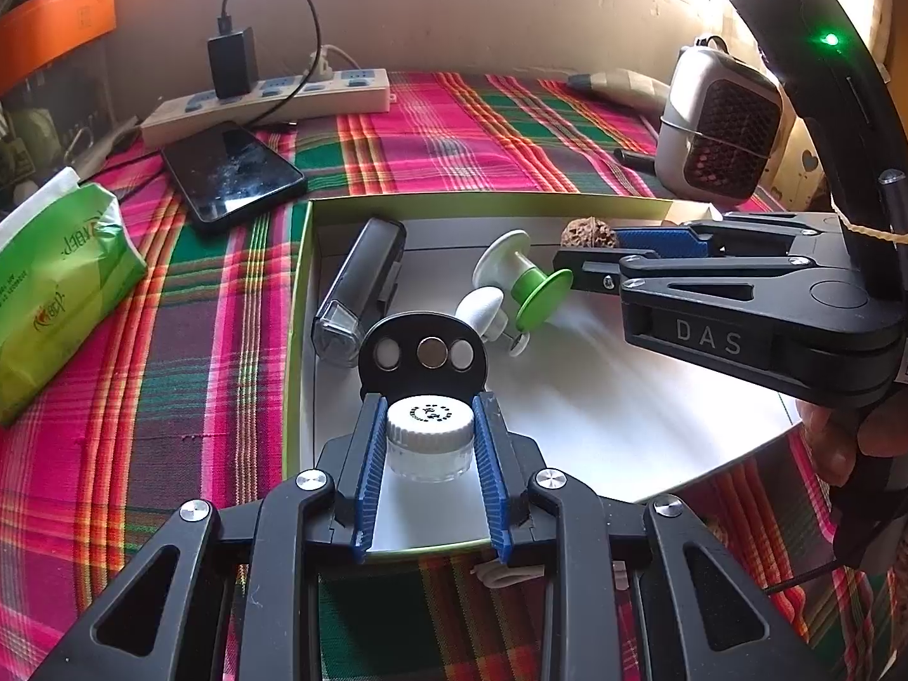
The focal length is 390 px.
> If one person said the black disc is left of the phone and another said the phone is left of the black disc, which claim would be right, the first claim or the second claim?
the second claim
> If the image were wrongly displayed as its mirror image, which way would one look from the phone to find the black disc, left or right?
left
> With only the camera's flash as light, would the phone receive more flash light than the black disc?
no
